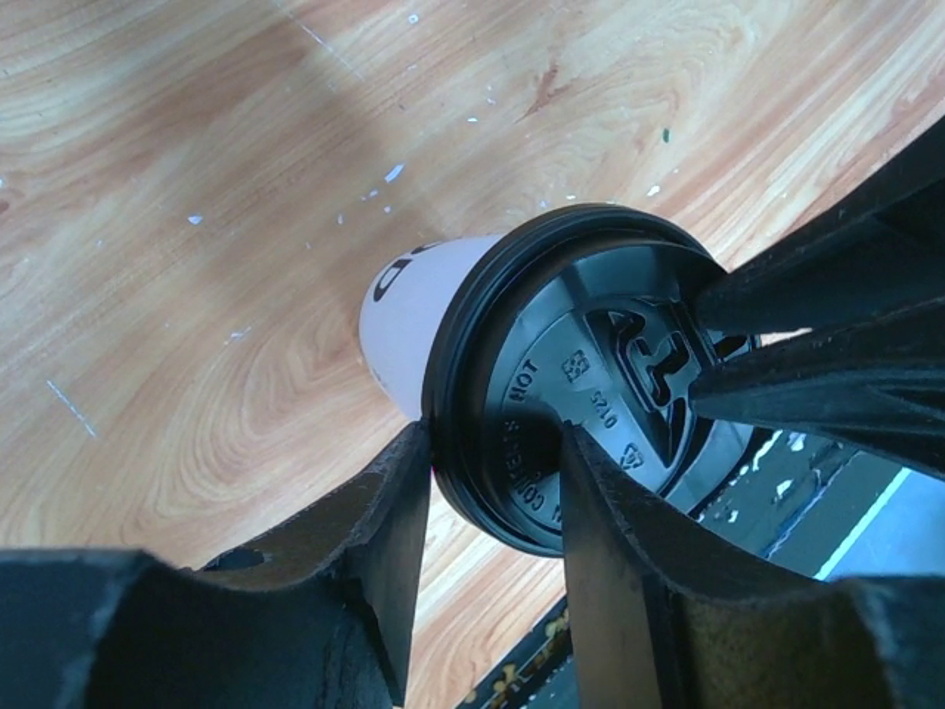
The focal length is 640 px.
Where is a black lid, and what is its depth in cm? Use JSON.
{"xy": [573, 343], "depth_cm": 14.3}
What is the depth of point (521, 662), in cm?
33.3
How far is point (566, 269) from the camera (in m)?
0.14
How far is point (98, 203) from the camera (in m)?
0.19
